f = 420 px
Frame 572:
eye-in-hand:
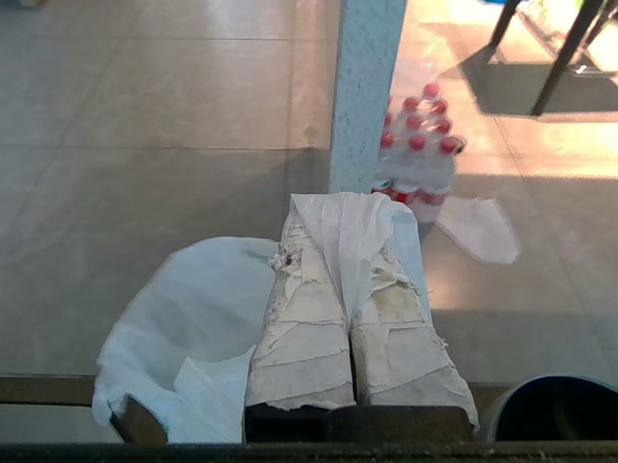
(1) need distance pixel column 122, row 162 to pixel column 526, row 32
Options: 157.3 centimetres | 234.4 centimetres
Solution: 157.3 centimetres
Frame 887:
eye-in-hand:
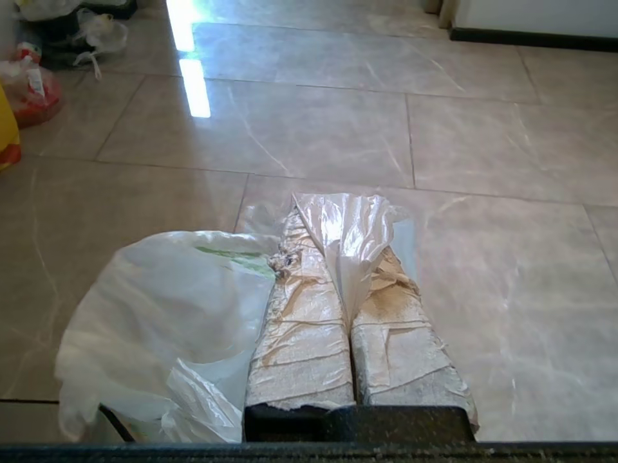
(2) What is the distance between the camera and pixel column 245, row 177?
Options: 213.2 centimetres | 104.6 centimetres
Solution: 104.6 centimetres
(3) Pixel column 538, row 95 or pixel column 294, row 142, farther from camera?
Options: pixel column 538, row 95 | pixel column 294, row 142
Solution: pixel column 538, row 95
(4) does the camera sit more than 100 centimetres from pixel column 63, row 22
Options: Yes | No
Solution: Yes
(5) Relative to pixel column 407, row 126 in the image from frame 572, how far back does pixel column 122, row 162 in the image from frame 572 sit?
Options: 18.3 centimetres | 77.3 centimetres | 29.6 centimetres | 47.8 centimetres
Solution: 18.3 centimetres
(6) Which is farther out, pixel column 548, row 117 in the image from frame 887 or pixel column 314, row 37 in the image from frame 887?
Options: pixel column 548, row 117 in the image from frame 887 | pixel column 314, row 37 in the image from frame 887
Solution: pixel column 314, row 37 in the image from frame 887
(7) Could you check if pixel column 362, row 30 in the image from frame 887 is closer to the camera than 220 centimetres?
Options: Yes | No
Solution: Yes
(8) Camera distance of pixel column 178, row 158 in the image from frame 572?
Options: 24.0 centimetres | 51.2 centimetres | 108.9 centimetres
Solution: 108.9 centimetres
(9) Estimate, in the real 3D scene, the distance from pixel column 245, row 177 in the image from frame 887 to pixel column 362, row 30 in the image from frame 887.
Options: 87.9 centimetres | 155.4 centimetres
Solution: 87.9 centimetres
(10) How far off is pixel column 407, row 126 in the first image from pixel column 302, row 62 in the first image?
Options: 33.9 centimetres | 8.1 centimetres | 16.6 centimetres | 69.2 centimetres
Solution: 69.2 centimetres
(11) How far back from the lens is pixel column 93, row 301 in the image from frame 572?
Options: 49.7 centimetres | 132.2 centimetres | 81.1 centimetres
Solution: 81.1 centimetres
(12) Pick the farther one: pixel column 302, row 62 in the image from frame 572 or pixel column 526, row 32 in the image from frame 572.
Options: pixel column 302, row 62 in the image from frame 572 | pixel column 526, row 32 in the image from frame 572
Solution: pixel column 526, row 32 in the image from frame 572
